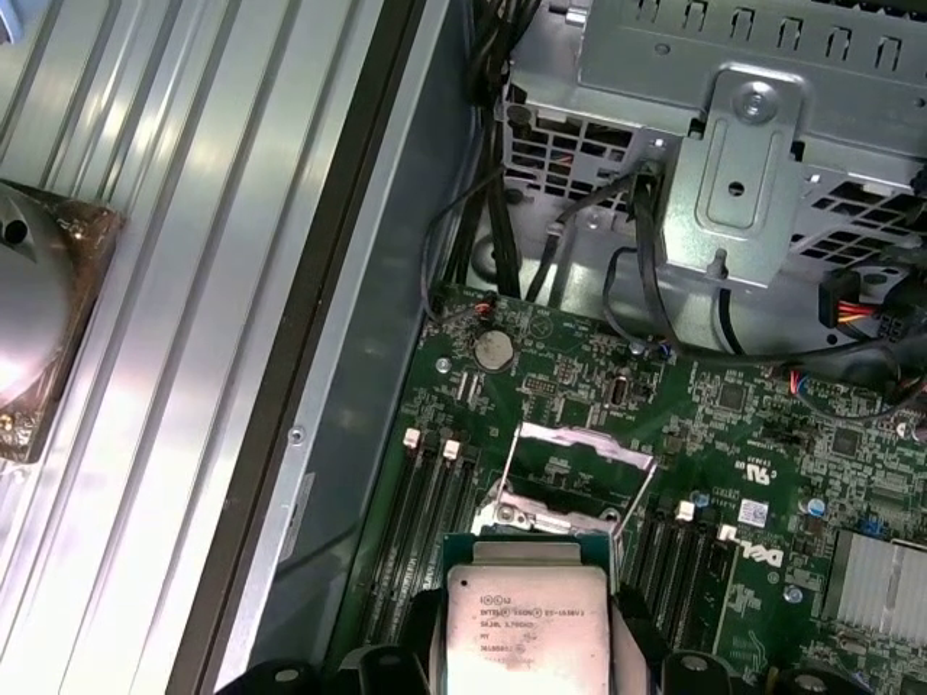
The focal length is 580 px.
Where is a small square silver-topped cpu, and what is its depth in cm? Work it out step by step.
Location: (526, 626)
Edge pixels: (448, 629), (609, 629)
Span in pixels = 609 − 448 = 161 px
Real span ≈ 4.2 cm
Distance = focal length × real span / span in pixels = 580 × 4.2 / 161 = 15.1 cm
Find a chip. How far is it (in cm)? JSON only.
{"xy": [732, 397], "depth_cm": 29.0}
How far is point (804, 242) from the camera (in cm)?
27.7
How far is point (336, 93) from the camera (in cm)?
34.4
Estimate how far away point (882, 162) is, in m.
0.219
